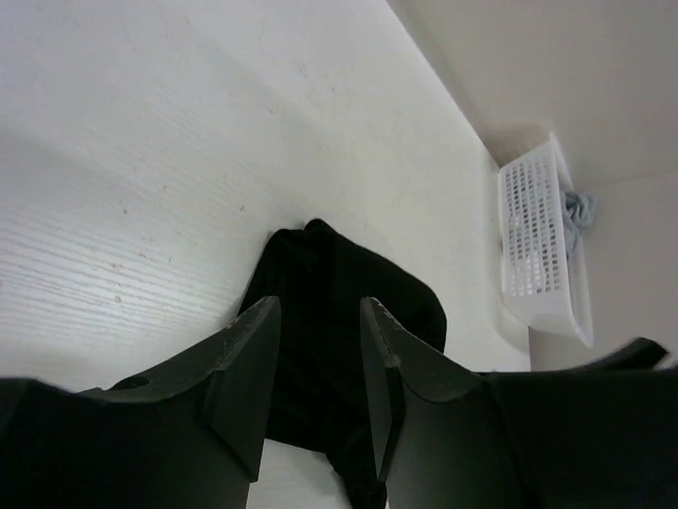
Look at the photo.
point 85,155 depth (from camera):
20 cm.
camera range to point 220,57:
28 cm.
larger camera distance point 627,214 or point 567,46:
Point 627,214.
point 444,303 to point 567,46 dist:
40 cm.
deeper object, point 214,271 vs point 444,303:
Point 444,303.
